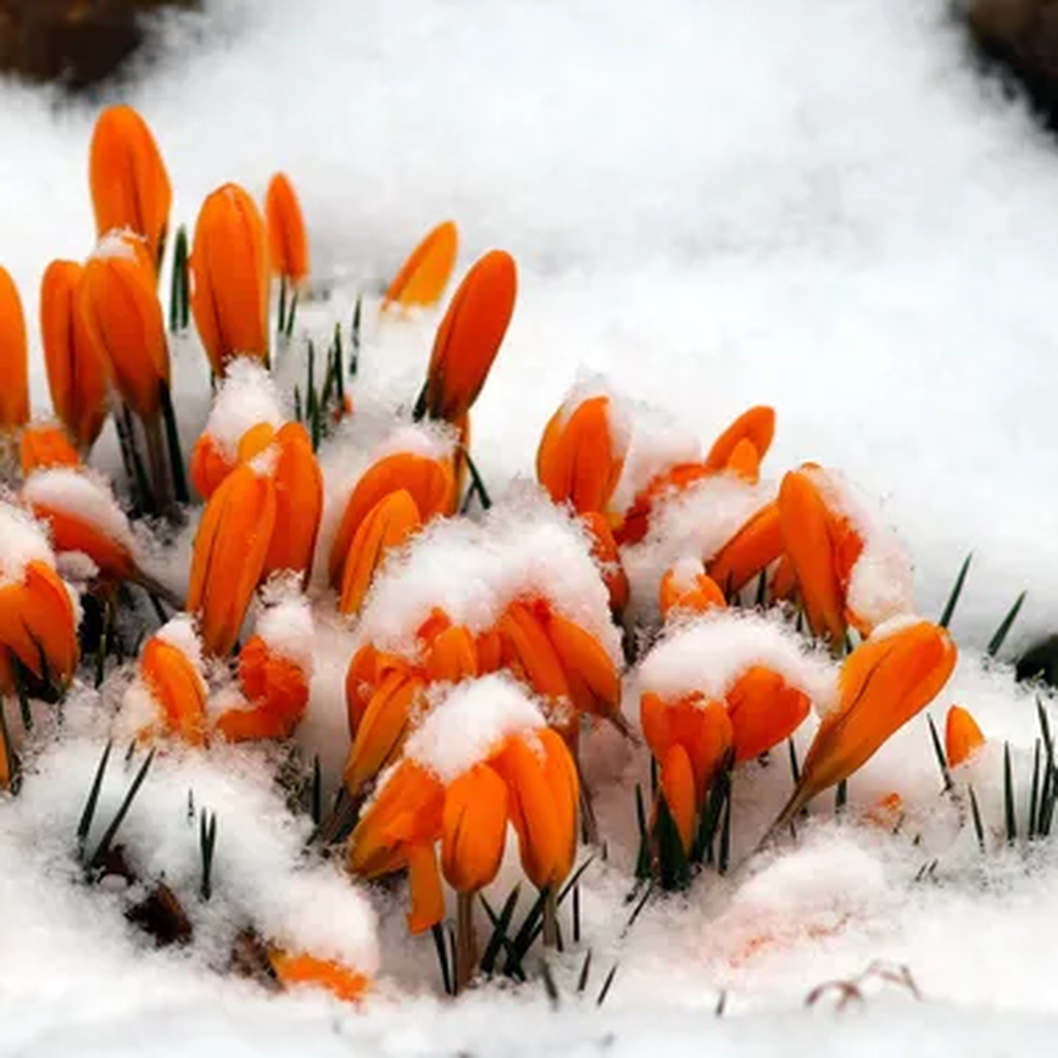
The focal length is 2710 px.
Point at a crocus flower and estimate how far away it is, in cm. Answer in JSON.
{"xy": [872, 703], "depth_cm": 48.5}
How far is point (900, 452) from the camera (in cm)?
67.7
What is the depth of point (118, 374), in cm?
55.6
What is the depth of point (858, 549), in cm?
51.9
